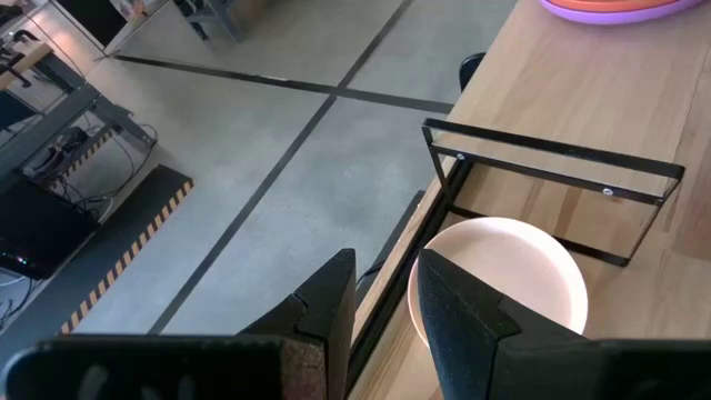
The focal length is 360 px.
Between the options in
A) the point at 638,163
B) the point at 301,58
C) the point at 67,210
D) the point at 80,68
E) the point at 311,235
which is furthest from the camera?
the point at 80,68

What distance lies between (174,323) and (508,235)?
1729mm

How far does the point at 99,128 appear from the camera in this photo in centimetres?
271.8

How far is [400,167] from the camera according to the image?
1750mm

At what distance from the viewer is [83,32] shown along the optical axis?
3959 millimetres

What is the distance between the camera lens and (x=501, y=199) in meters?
0.479

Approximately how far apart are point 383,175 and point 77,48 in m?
4.247

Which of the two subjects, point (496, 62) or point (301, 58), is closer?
point (496, 62)

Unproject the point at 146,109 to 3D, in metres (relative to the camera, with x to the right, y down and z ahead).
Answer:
(-1.874, -0.830, 3.157)

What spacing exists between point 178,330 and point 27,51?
1.936 meters

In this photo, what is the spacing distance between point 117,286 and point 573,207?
7.550 ft

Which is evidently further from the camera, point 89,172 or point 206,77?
point 206,77

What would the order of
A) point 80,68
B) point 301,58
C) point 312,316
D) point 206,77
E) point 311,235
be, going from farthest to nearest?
point 80,68
point 206,77
point 301,58
point 311,235
point 312,316

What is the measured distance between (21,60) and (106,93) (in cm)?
174.6

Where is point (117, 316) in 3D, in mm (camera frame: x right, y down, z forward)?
(-1264, 593, 1870)

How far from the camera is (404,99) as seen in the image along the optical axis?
2.025m

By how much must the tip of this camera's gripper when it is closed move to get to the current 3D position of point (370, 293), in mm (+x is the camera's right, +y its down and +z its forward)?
(6, 98, 355)

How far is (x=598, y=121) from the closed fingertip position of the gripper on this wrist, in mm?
312

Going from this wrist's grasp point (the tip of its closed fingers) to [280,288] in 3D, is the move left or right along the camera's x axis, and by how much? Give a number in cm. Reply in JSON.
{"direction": "left", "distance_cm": 35.4}

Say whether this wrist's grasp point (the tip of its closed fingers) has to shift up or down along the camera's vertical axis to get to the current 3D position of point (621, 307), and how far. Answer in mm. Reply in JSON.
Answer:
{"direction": "down", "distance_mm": 87}

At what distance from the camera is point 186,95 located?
304.1 centimetres

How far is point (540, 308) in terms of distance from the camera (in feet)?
1.277

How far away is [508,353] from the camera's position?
0.056m

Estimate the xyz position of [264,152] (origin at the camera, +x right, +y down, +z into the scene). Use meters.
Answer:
(-0.570, -0.310, 2.208)

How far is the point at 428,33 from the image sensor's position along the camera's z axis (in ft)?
7.588

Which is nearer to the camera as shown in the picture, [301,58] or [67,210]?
[67,210]

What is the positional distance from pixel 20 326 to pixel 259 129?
181.9 cm
